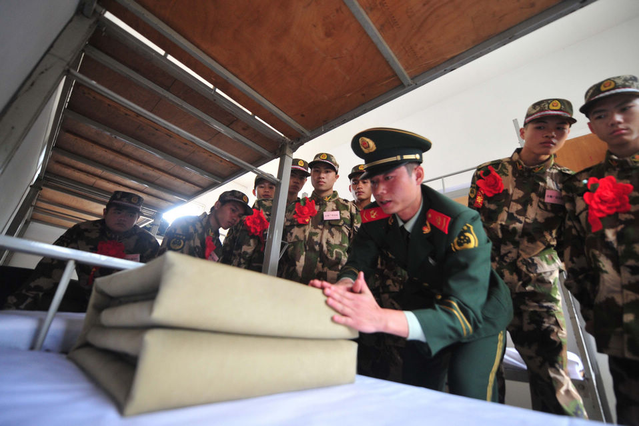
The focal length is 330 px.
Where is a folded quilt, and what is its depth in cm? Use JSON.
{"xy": [209, 336], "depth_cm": 50.1}
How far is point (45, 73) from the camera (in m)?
0.941
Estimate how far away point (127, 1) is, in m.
1.079
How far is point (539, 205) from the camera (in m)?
1.443
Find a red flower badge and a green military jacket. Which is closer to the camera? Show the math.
Red flower badge: pixel (605, 199), depth ≈ 116.0 cm
Green military jacket: pixel (435, 271), depth ≈ 98.2 cm
Depths: 98.2 < 116.0
Answer: green military jacket
